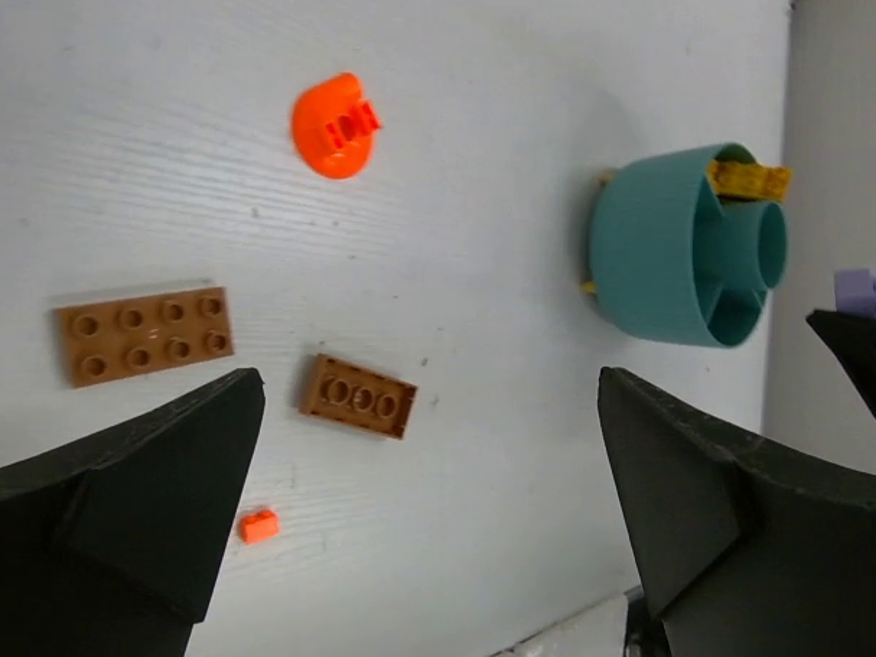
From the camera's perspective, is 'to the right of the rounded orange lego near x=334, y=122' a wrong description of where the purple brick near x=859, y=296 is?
No
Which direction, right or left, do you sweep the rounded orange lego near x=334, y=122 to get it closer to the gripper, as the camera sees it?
Right
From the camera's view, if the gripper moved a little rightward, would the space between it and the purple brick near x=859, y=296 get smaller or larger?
Smaller
